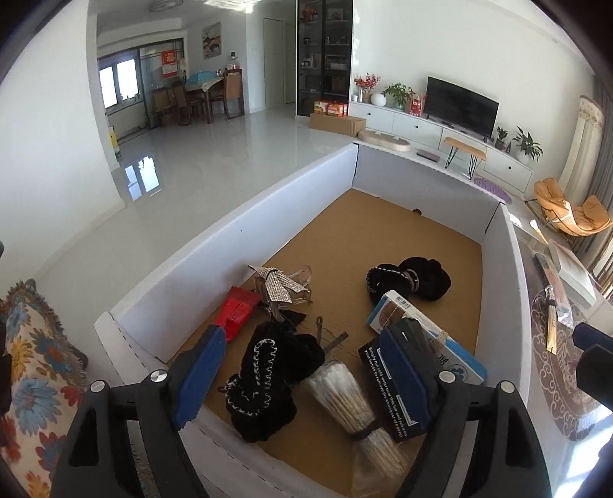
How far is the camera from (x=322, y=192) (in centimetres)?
35.4

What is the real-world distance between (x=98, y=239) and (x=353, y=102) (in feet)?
10.15

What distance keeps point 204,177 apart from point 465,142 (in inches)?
108.04

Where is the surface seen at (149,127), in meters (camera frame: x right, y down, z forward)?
(-3.063, -2.810, 3.447)

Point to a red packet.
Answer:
(240, 310)

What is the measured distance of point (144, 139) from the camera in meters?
3.00

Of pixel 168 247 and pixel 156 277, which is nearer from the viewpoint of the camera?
pixel 156 277

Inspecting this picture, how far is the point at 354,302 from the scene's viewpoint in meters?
0.26

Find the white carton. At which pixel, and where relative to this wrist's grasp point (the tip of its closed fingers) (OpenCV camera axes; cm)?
(230,245), offset (-7.0, -5.4, 9.7)

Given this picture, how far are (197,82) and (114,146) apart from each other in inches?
67.14

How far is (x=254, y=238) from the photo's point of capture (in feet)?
0.85

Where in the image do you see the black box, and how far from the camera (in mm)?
[381, 384], 166 mm

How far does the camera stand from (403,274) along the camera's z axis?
0.23 metres

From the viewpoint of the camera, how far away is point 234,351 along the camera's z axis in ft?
0.67

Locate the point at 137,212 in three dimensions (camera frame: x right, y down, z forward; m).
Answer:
(-1.201, -0.391, 1.404)

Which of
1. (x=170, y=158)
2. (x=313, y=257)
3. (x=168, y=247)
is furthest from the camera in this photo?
(x=170, y=158)

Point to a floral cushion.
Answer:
(31, 364)

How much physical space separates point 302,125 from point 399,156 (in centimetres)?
305.1

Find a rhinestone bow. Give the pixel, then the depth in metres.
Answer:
(280, 287), 0.200 metres

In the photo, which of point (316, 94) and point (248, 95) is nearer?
point (316, 94)

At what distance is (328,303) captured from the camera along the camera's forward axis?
0.26 m

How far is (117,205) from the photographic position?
54.08 inches
